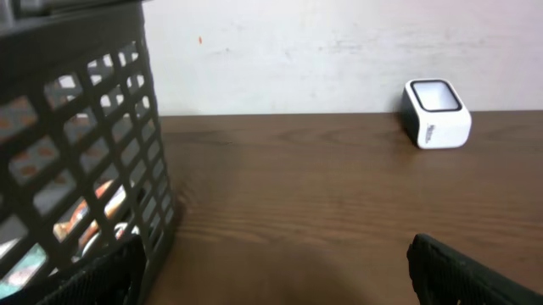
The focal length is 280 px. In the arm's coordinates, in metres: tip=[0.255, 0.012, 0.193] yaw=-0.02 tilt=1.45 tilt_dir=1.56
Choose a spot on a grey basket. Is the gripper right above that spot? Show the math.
Grey basket: at (81, 141)
Where the gripper would land: below the picture
Offset right in the picture: about -0.118 m
Offset up in the picture: about 0.082 m
Picture right, in the arm's axes = (cos(yaw), sin(yaw)) = (cos(-0.02), sin(-0.02)) = (1.000, -0.020)
Picture up, in the arm's axes = (-sin(yaw), cos(yaw)) = (0.020, 1.000)
Move = offset right * picture right + offset up * picture up = -0.118 * (1.000, -0.020) + 0.082 * (0.020, 1.000) = (-0.116, 0.084) m
New position = tip + move = (0.255, 0.012) + (-0.116, 0.084) = (0.139, 0.096) m
Distance to move = sqrt((-0.116)^2 + 0.084^2) = 0.143 m
Lined up (within 0.02 m)? 0.143 >= 0.02, so no
